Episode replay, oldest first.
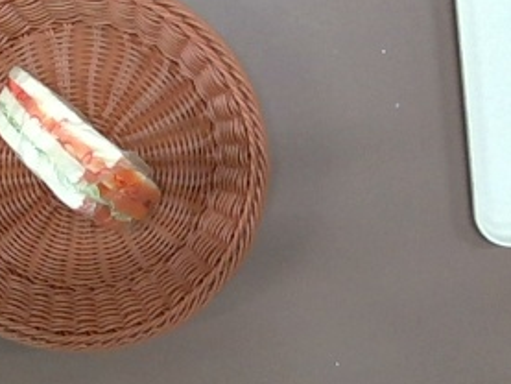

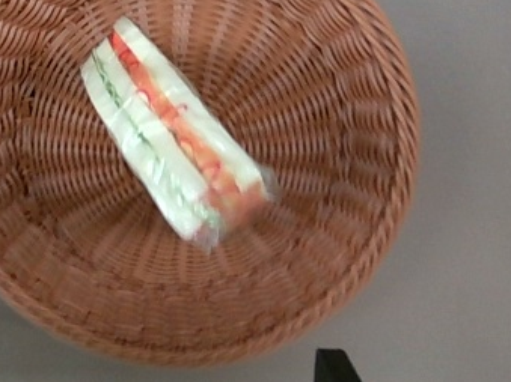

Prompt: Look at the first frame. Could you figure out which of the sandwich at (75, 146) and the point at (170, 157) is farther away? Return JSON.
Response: {"answer": "point at (170, 157)"}

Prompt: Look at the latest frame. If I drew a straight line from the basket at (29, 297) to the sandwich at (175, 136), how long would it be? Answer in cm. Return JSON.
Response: {"answer_cm": 16.7}

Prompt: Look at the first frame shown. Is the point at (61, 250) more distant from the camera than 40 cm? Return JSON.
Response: {"answer": true}

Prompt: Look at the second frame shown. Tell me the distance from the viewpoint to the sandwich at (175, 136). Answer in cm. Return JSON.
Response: {"answer_cm": 29.2}

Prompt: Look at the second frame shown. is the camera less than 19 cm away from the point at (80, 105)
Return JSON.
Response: {"answer": false}

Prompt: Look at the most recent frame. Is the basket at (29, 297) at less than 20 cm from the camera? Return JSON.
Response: {"answer": false}

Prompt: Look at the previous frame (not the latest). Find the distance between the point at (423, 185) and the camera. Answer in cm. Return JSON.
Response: {"answer_cm": 62.8}

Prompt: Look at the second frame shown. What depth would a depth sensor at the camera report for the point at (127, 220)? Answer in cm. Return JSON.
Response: {"answer_cm": 40.2}

